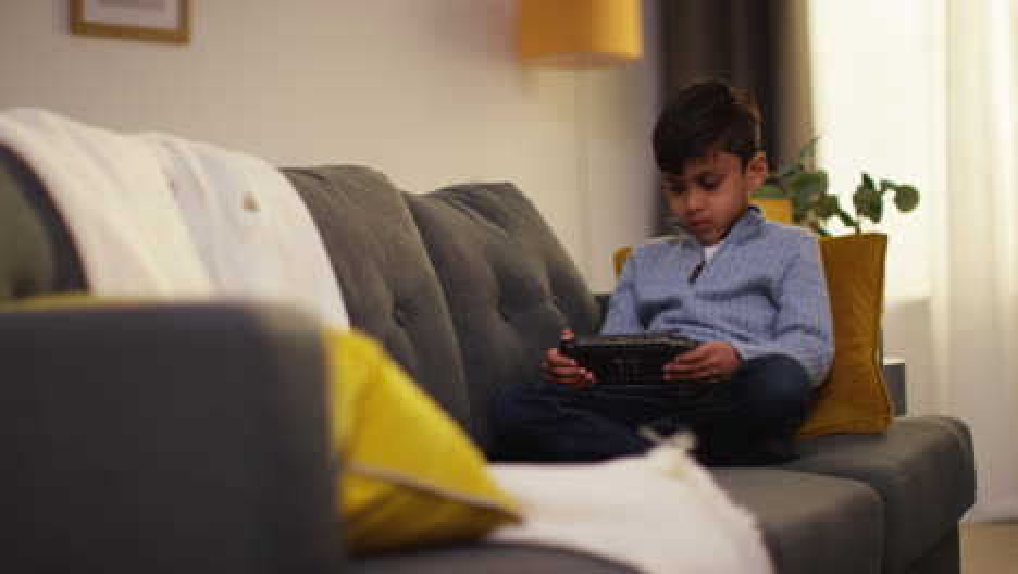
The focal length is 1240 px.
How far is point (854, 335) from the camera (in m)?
2.078
